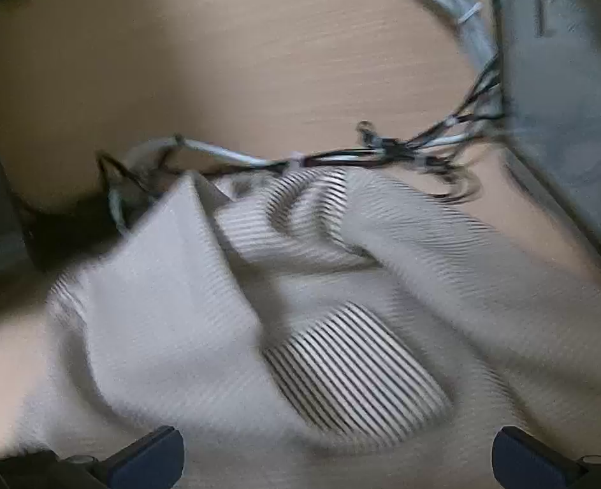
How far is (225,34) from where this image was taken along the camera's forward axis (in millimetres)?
446

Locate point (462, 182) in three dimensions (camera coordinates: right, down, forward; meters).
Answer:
(0.136, -0.056, 0.403)

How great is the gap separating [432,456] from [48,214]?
1.468 ft

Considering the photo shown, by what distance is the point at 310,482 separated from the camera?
193mm

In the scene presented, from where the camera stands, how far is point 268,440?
0.210 metres

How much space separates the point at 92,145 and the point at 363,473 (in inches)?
15.79

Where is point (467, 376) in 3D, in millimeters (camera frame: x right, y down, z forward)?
(78, 60, 216)

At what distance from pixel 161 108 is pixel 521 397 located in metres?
0.402

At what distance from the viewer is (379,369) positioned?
0.224m

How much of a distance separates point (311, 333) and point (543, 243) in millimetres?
187

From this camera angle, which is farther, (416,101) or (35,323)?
(416,101)

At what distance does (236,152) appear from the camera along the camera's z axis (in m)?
0.483

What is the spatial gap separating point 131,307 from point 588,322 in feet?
0.843

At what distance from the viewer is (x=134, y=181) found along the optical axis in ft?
1.385

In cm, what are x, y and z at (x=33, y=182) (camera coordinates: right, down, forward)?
(-27.6, -7.4, 45.6)

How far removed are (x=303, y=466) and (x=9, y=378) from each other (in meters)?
0.232

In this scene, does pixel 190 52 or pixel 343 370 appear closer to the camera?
pixel 343 370

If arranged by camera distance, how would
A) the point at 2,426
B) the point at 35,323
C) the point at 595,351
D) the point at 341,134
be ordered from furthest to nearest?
1. the point at 341,134
2. the point at 35,323
3. the point at 2,426
4. the point at 595,351

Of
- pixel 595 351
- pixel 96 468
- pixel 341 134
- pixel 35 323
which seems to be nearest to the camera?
pixel 96 468

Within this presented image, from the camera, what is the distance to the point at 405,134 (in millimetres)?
504

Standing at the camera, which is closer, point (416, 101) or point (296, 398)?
point (296, 398)

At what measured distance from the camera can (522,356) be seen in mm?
203

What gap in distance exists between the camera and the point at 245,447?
0.694 ft
